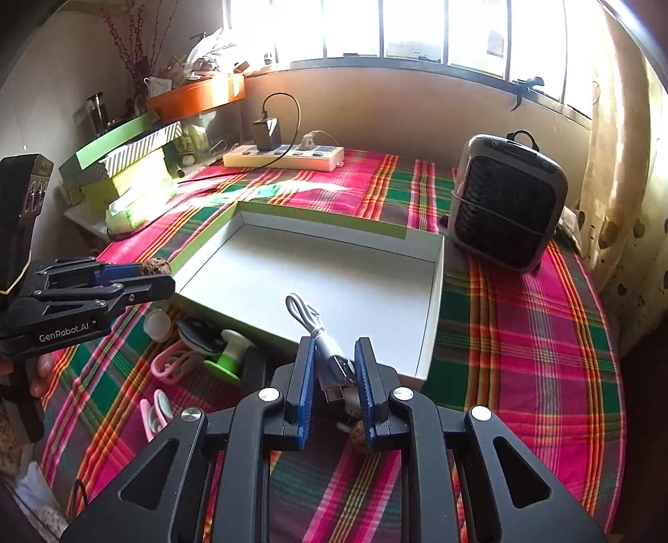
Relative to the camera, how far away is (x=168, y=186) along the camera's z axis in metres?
0.39

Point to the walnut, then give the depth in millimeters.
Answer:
[155, 267], 161 millimeters

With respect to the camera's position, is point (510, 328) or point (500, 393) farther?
point (510, 328)

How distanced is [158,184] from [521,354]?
0.58 metres

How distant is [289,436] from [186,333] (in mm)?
143

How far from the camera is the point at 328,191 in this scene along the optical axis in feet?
1.19

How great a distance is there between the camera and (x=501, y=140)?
17.6 cm

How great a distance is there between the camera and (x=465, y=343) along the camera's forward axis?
0.615 feet

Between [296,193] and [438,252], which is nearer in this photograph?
[438,252]

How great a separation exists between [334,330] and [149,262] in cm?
15.8

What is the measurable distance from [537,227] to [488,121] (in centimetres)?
38.0

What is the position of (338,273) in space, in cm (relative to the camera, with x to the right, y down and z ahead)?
(0.6, -0.6, 24.6)

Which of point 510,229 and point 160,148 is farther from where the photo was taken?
point 160,148

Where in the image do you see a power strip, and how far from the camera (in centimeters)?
[286, 161], 43.9 centimeters

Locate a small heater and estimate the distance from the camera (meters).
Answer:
(507,200), 0.193 meters

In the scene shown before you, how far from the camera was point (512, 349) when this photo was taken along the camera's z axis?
178 millimetres

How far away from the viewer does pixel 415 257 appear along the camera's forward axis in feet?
0.84

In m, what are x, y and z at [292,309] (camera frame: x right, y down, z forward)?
(-0.022, 0.016, 0.142)

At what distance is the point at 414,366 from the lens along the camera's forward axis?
0.583ft

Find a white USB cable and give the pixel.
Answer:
[323, 342]

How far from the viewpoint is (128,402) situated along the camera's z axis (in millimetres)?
152

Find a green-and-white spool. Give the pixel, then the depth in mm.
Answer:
(229,359), 162 mm
